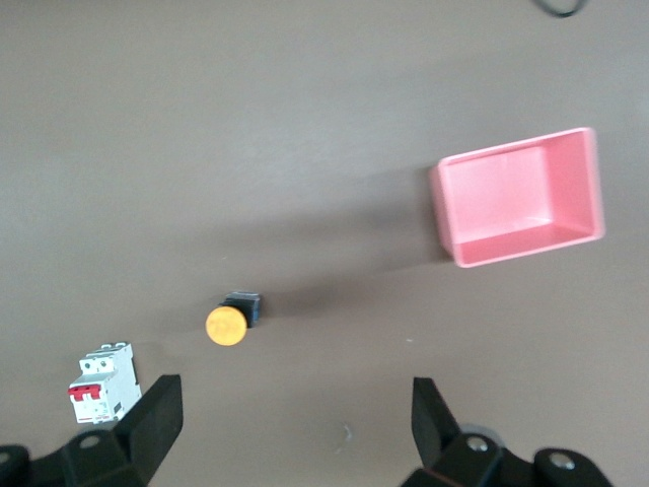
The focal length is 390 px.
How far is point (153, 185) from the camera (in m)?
0.432
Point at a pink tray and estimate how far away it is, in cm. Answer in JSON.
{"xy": [521, 198], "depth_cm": 44.2}
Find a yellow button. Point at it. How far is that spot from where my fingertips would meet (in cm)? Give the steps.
Where the fingertips would meet: pixel (301, 388), depth ≈ 16.4 cm
Yellow button: pixel (226, 325), depth ≈ 37.8 cm
Ahead = object depth - fingertip depth = 37.8 - 16.4 = 21.4 cm
Right of the fingertips ≈ -8.6 cm
Down from the fingertips ≈ 1.7 cm
Straight-line distance = √(ahead² + right² + down²) = √(21.4² + (-8.6)² + 1.7²) = 23.1 cm
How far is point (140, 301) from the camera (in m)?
0.452
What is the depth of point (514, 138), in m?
0.434
